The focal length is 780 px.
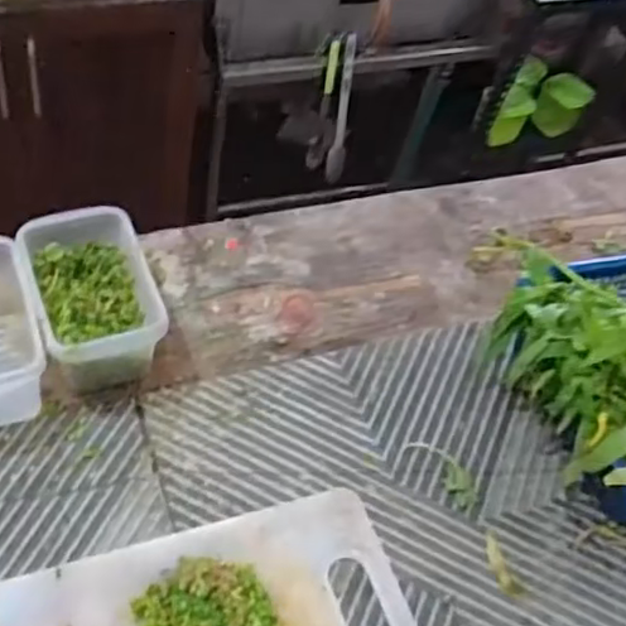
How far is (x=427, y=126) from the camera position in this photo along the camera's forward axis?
1794 millimetres

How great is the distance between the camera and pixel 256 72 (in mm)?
1441

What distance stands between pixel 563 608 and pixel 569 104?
137.2 centimetres

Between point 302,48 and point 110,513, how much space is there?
106.8 cm

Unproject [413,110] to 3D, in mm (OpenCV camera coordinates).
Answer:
(218, -453, 1792)

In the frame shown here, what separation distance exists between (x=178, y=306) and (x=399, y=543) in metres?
0.31

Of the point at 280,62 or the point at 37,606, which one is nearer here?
the point at 37,606

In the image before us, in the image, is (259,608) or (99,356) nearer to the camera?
(259,608)

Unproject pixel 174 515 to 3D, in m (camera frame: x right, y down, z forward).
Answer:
(-0.119, 0.173, 0.652)

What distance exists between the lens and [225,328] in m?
0.78

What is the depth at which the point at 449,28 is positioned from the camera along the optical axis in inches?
63.32

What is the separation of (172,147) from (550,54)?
1209 mm

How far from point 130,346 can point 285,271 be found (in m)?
0.22

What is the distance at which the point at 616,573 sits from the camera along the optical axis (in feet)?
2.27

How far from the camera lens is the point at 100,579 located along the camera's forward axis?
0.60 metres

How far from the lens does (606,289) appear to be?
2.510 feet

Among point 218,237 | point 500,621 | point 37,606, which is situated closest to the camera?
point 37,606

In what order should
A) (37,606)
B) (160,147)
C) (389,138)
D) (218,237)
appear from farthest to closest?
(389,138) → (160,147) → (218,237) → (37,606)

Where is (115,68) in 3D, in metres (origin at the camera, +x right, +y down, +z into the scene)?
(-0.355, -0.437, 1.366)

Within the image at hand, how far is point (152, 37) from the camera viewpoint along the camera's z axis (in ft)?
4.37

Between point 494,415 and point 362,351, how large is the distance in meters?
0.14

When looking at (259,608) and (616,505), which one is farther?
(616,505)

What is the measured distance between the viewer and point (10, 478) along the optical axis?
25.19 inches
